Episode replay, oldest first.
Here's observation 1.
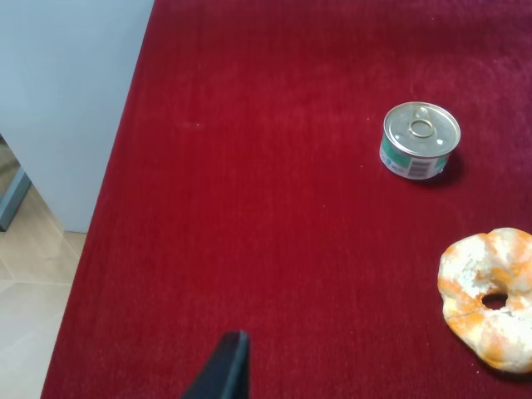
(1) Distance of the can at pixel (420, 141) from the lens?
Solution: 432mm
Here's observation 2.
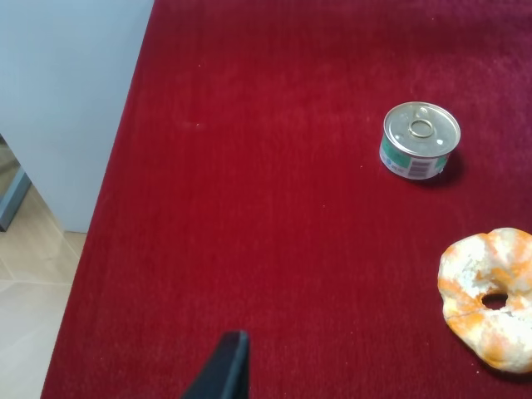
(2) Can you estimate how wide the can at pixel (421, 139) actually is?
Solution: 62mm
